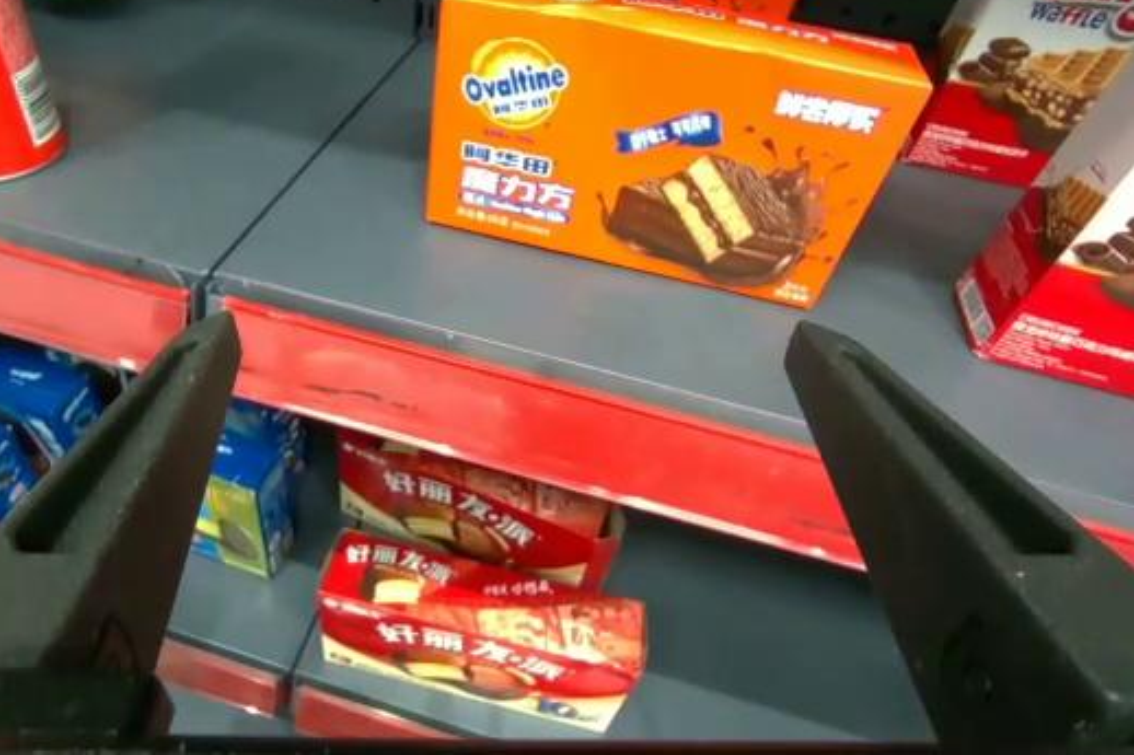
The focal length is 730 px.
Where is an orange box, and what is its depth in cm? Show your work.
Position in the image: (679, 130)
Opposite edges: (437, 92), (881, 181)
Size in pixels = √((881 − 437)² + (181 − 92)²) = 453 px
Actual size ≈ 17.7 cm
Distance = focal length × actual size ÷ size in pixels = 730 × 17.7 ÷ 453 = 28.5 cm
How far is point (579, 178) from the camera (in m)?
0.30
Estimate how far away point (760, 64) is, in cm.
26.0
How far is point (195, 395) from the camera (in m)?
0.10
